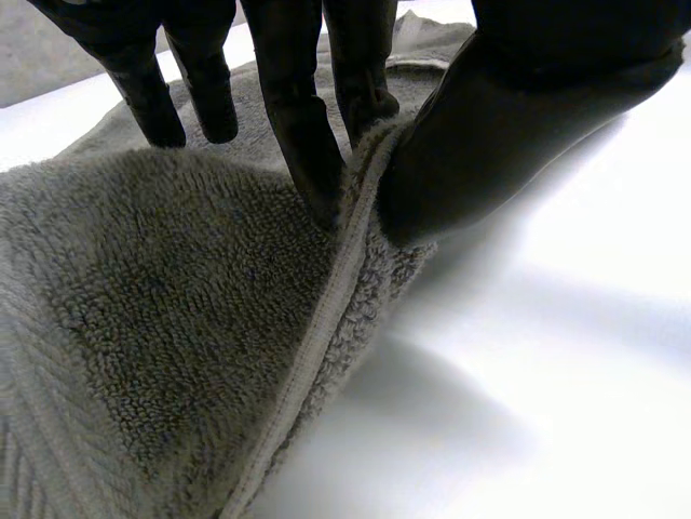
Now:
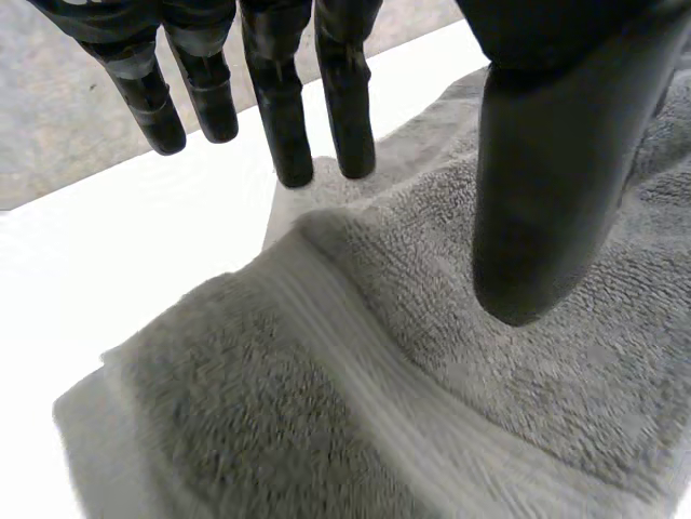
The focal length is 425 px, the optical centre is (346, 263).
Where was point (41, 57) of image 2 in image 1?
out of view
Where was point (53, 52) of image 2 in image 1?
out of view
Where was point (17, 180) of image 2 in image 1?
out of view
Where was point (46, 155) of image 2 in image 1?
out of view
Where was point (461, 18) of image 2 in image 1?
hidden
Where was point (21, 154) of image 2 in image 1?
out of view
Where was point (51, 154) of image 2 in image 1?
out of view
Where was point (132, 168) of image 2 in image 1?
out of view
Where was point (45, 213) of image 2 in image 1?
out of view
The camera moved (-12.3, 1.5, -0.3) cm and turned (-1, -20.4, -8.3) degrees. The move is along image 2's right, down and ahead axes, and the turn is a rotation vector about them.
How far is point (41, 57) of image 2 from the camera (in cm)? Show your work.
Same point in image 1: out of view, so can't triangulate
Estimated depth ≈ 51.5 cm
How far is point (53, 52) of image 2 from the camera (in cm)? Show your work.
Same point in image 1: out of view, so can't triangulate
Estimated depth ≈ 51.8 cm
